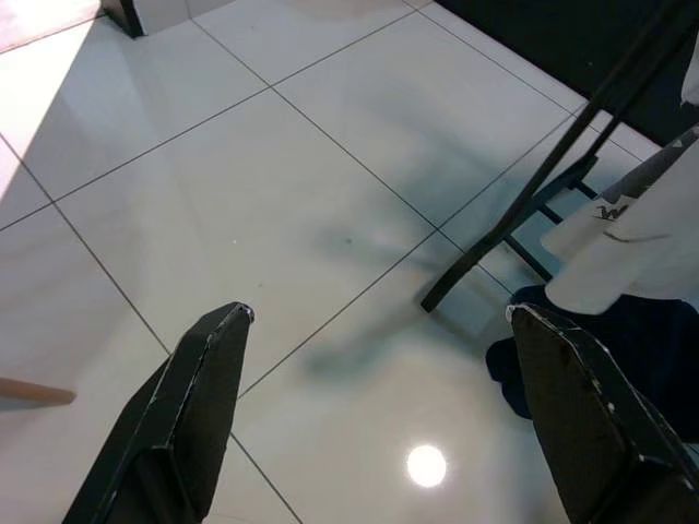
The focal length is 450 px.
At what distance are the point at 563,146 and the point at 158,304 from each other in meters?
0.69

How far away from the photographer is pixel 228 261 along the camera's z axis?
82.6cm

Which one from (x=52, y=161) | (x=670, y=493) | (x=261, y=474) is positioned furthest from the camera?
(x=52, y=161)

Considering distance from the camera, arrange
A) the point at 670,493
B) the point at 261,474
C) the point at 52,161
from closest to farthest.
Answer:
the point at 670,493
the point at 261,474
the point at 52,161

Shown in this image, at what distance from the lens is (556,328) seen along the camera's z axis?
0.297ft

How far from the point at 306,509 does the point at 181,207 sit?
588 mm

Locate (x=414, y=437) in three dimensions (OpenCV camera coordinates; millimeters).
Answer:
(102, 287, 719)

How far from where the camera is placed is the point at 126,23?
1101 millimetres

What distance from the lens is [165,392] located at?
0.240 ft

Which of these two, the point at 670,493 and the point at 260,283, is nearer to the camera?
the point at 670,493

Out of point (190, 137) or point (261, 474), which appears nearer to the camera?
point (261, 474)

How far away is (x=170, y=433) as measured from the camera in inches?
2.60

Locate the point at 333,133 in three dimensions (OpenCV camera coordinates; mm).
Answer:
(-42, -293, 1028)

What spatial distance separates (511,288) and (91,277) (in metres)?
0.78

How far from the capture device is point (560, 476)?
8.3 cm

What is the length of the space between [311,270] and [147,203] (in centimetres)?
35.3

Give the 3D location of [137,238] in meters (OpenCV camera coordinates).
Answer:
(-0.404, -0.041, 0.836)

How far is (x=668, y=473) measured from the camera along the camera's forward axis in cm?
6.2

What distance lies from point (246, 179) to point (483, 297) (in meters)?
0.53

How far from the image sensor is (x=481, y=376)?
2.576 ft

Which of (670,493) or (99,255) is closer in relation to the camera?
(670,493)

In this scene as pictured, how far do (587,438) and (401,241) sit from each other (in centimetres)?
81.8

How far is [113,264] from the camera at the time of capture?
809 mm
